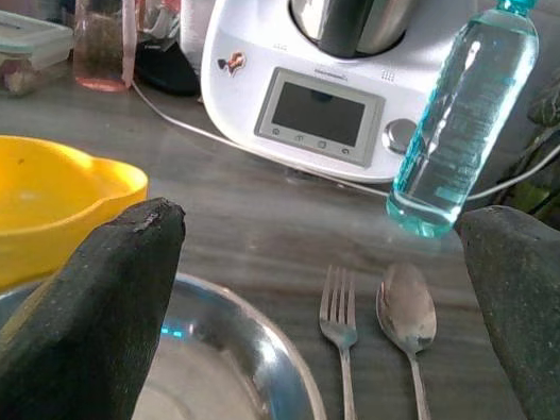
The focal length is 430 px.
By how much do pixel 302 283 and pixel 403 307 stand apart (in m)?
0.068

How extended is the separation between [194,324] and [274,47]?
1.157 feet

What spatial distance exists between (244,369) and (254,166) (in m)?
0.277

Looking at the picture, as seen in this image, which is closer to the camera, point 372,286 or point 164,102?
point 372,286

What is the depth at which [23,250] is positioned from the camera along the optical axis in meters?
0.191

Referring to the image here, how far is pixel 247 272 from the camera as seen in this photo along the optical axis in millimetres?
290

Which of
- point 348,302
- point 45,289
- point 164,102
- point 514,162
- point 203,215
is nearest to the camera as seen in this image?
point 45,289

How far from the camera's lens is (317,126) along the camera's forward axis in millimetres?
448

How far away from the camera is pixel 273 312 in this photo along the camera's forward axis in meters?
0.262

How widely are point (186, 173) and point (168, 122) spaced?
12.7 centimetres

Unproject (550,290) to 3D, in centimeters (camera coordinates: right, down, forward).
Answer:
(4.4, 1.3, 7.0)

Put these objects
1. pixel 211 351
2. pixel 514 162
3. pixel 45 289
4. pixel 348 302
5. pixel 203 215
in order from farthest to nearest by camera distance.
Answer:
pixel 514 162 > pixel 203 215 > pixel 348 302 > pixel 211 351 > pixel 45 289

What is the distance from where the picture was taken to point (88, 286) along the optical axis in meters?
0.062

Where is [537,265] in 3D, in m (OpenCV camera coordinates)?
(0.044, 0.009, 0.074)

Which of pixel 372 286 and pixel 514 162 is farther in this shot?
pixel 514 162

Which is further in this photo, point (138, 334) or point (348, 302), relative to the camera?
point (348, 302)

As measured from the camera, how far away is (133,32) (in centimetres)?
53.0

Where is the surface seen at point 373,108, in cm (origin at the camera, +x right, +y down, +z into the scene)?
(10.1, -11.0, 45.8)

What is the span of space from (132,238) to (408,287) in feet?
0.829

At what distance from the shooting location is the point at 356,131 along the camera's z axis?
0.450 metres

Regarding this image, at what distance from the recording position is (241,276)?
284mm

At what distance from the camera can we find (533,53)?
33.5 centimetres

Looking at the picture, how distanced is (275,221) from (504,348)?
0.280 metres
